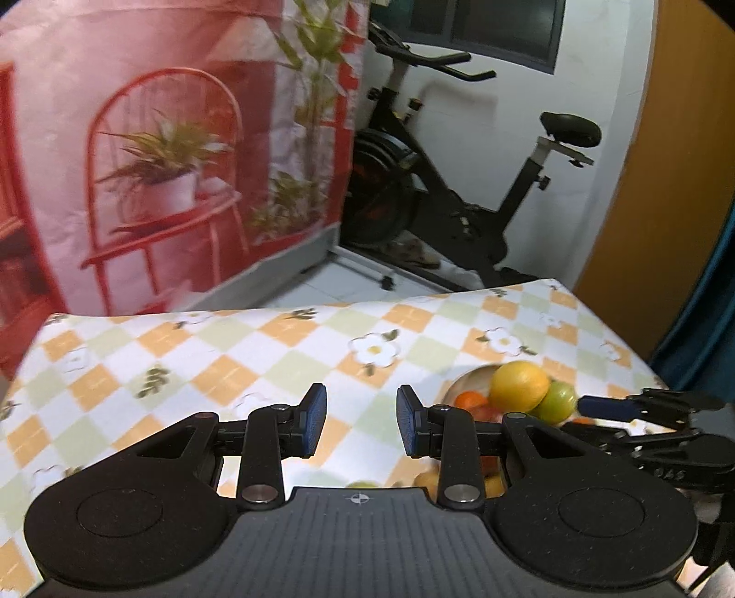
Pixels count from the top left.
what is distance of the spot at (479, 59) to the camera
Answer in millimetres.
Around 1039 mm.
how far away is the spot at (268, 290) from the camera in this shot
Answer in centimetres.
Around 113.0 cm.
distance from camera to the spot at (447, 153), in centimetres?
Around 132.1 cm.
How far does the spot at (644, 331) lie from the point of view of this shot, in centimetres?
Around 68.5 cm.
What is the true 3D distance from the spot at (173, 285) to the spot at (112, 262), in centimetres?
Around 18.9 cm.
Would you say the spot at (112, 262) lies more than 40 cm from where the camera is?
Yes.
